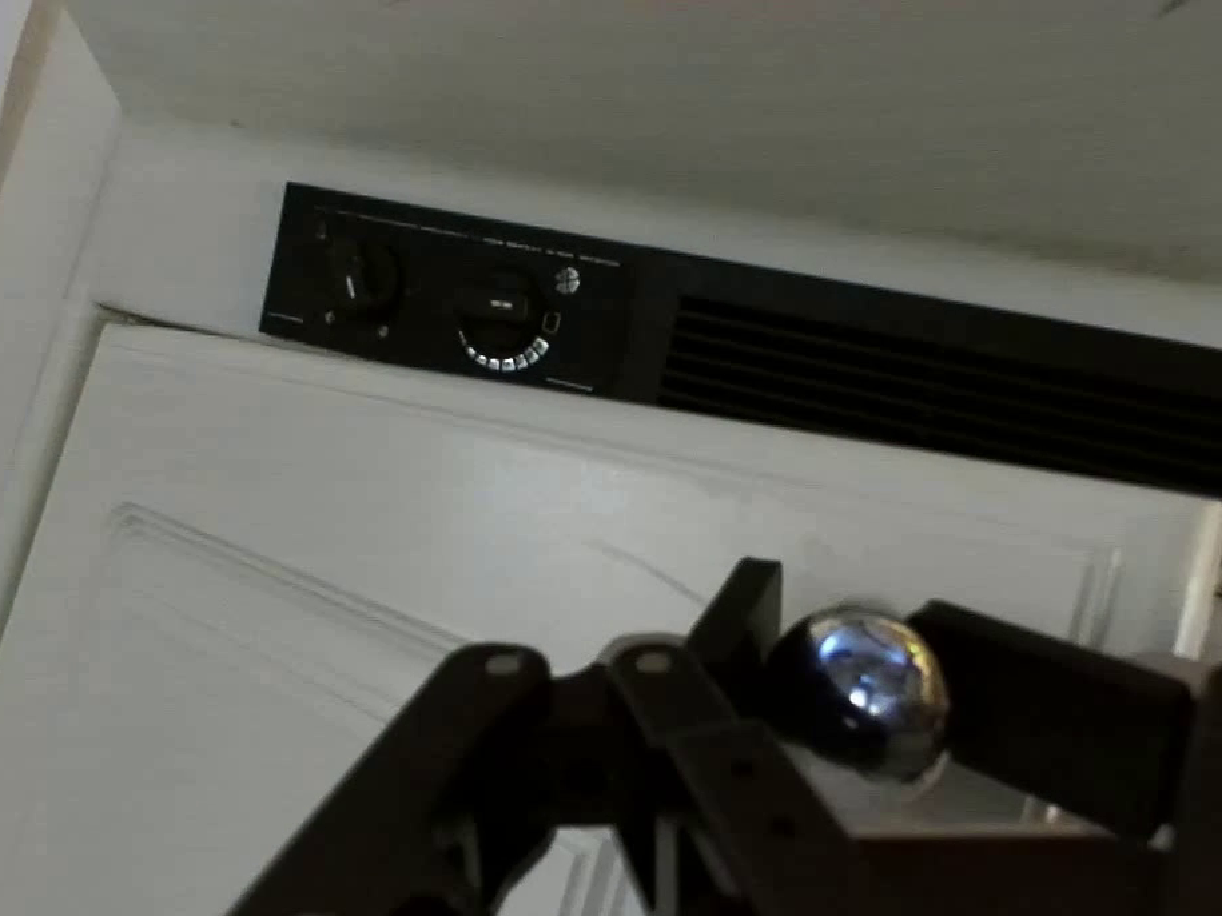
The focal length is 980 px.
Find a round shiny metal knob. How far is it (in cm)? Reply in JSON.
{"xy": [872, 689], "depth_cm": 14.1}
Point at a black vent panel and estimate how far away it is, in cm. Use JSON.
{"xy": [952, 387], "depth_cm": 25.8}
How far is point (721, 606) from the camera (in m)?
0.142
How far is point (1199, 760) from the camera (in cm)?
9.7
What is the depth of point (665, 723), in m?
0.109
